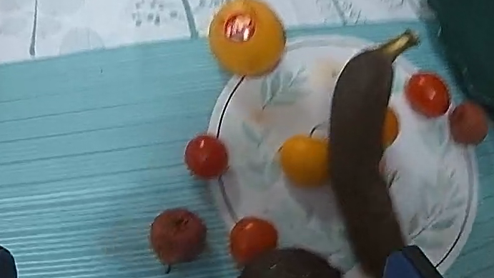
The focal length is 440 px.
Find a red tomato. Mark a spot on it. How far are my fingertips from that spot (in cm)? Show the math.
Where the fingertips would meet: at (194, 239), depth ≈ 13.1 cm
Red tomato: at (206, 158), depth ≈ 26.2 cm
Ahead = object depth − fingertip depth = 26.2 − 13.1 = 13.1 cm
Right of the fingertips ≈ 0.7 cm
Down from the fingertips ≈ -1.5 cm
Total distance = √(ahead² + right² + down²) = √(13.1² + 0.7² + (-1.5)²) = 13.2 cm
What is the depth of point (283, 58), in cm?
32.8
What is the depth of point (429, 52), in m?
0.336
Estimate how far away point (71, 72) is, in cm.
31.8
